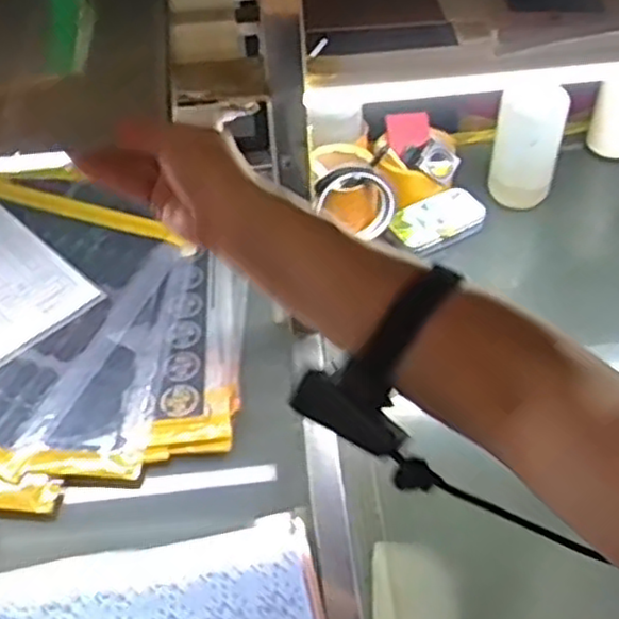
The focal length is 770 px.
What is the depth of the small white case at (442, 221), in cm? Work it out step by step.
Endpoints: (392, 241), (480, 202)
Physical span ~ 11.2 cm
Span in the image = sqrt((480 - 392)**2 + (241 - 202)**2) = 96 px
Depth = focal length * physical span / span in the image = 770 * 11.2 / 96 = 89.8 cm
